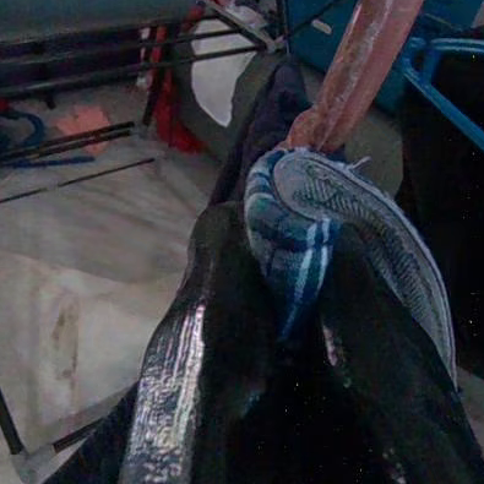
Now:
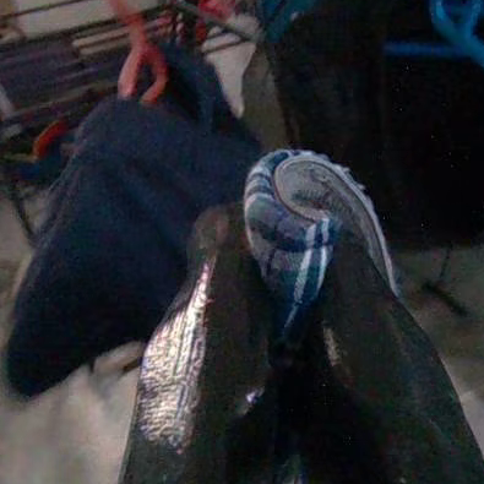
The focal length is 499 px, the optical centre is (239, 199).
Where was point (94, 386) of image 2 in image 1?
[20, 465]
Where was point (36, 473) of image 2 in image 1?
out of view
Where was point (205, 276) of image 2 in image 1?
on the gripper
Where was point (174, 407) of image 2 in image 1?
on the gripper
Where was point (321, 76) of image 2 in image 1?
[433, 167]
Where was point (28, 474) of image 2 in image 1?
out of view
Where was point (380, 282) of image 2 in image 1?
on the gripper
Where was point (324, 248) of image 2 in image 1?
on the gripper
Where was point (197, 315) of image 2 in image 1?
on the gripper
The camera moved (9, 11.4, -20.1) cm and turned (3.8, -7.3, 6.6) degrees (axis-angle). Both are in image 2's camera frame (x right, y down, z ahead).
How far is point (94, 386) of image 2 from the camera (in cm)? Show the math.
In image 1: (20, 465)
Lens distortion: small
Without the rotation = (20, 465) rotated by (-3.8, 7.3, -6.6) degrees = (118, 516)
Disparity in y = 516 − 386 = 130 px
Pixels from centre = 516 − 199 = 317 px
Depth = (focal length × move down − pixels from centre × move ahead) ÷ disparity = (499 × 11.4 − 317 × (-20.1)) ÷ 130 = (5688.6 − (-6371.7)) ÷ 130 = 12060.3 ÷ 130 = 92.8 cm
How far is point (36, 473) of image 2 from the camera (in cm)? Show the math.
In image 1: out of view, so can't triangulate
Depth by eye ≈ 82.3 cm
